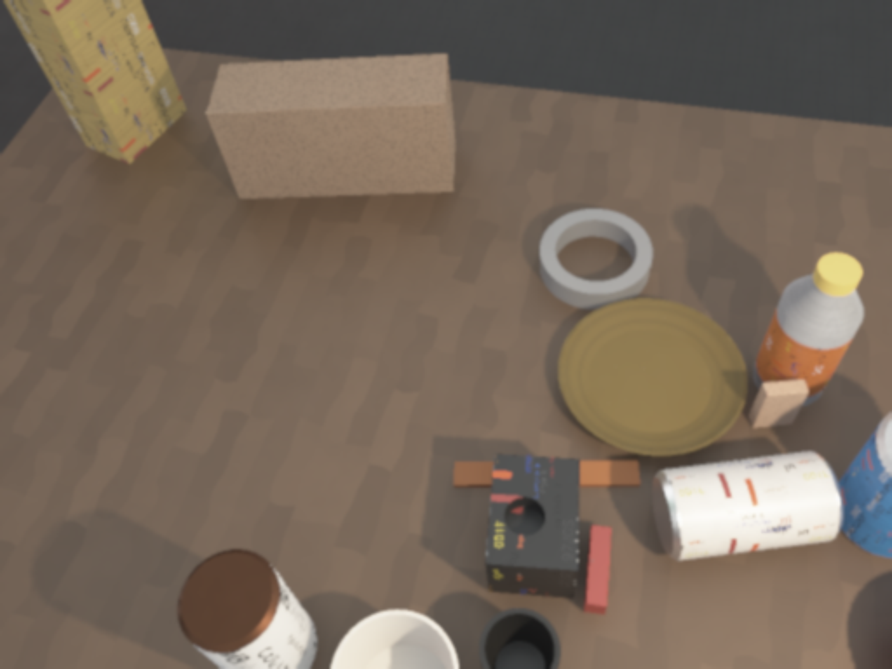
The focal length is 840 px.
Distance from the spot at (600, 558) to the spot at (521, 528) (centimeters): 6.4
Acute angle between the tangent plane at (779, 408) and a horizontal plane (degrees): 90
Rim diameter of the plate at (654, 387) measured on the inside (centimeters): 15.3
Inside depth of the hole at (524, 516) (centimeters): 1.8
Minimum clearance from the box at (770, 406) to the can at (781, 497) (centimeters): 4.4
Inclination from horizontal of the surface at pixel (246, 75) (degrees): 0
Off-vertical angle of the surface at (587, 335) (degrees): 64
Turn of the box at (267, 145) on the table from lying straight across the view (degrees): 2
